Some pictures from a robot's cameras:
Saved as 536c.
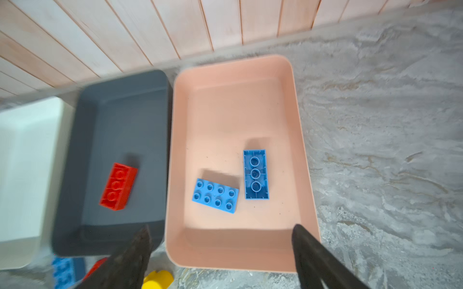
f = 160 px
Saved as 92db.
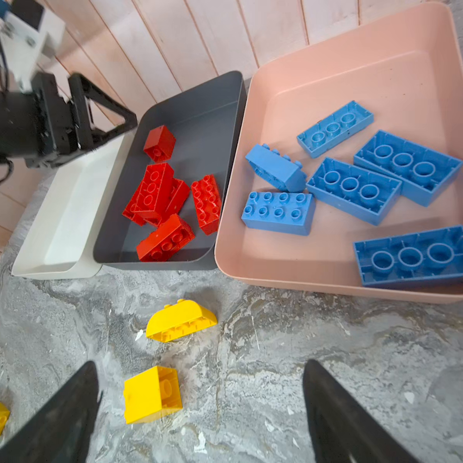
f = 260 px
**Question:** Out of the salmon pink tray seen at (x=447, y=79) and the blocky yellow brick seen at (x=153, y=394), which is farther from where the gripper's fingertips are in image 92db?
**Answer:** The salmon pink tray.

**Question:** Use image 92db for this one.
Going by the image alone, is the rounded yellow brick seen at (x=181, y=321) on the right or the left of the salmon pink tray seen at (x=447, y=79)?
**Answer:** Left.

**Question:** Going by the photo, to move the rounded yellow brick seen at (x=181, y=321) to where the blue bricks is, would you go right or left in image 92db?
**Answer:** Right.

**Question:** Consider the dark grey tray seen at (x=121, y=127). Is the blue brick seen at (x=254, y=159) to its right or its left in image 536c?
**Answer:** Right.

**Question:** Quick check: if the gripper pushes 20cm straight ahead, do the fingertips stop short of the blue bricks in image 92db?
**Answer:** No.

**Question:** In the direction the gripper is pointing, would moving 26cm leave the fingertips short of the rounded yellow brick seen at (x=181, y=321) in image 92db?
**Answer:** No.

